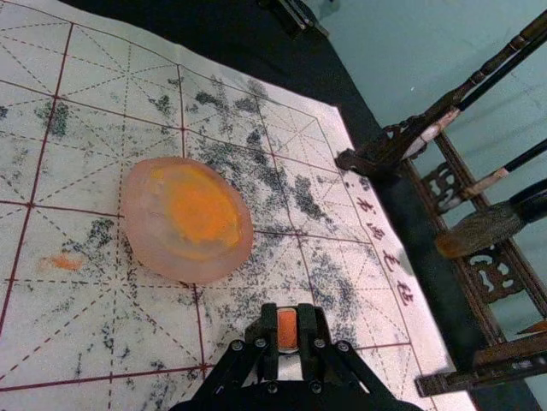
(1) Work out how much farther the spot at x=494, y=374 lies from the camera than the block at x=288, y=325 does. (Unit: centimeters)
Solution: approximately 9.2 cm
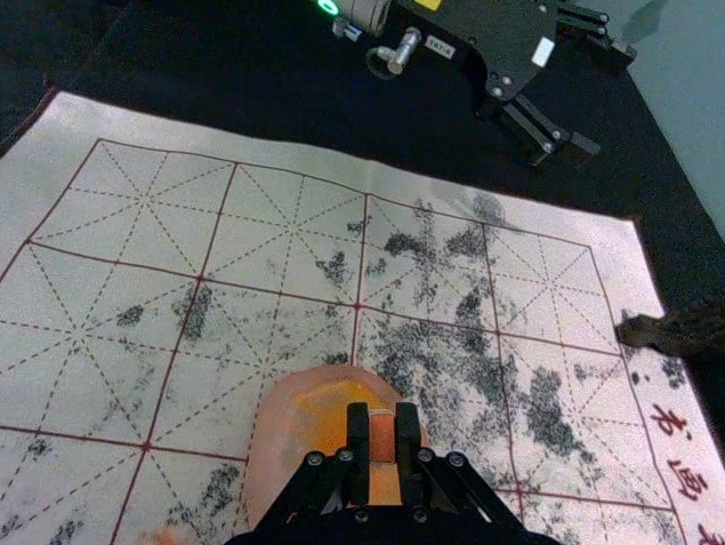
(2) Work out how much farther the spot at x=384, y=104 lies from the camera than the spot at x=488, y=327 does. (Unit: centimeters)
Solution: approximately 11.1 cm
